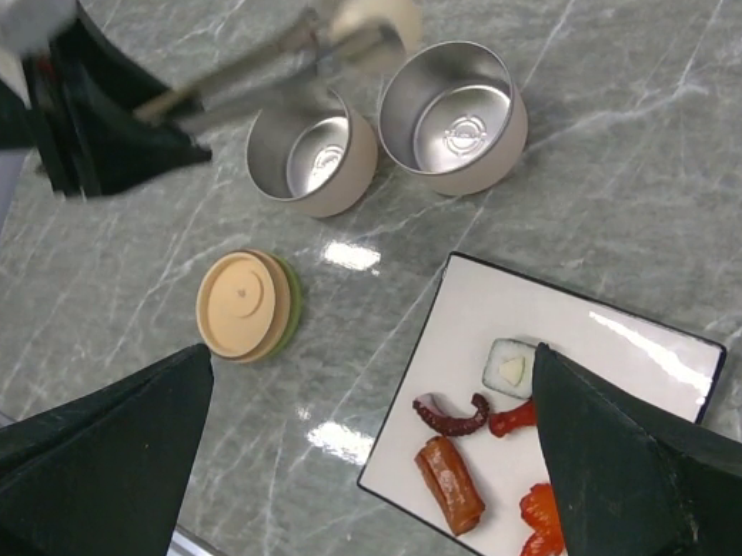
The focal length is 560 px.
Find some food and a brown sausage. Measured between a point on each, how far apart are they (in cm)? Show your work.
Food: at (507, 374), depth ≈ 42.6 cm
Brown sausage: at (443, 469), depth ≈ 44.1 cm
Offset in the image plane ≈ 9.1 cm
Depth offset = 44.1 - 42.6 = 1.5 cm
Distance = √(offset in the image plane² + depth offset²) = √(9.1² + 1.5²) = 9.2 cm
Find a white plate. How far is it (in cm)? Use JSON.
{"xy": [668, 367], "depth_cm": 39.1}
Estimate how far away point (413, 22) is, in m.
0.349
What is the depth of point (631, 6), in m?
0.463
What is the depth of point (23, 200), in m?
0.810
